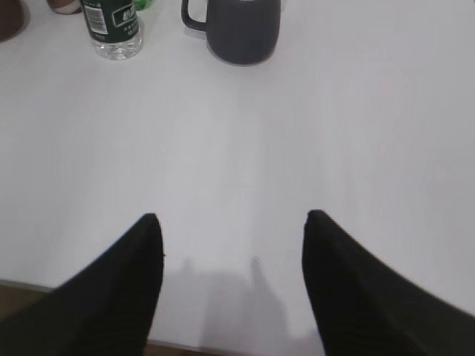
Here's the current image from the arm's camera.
how much distance between gripper fingers and the cestbon at column 113, row 28
(Unit: cm)
35.6 cm
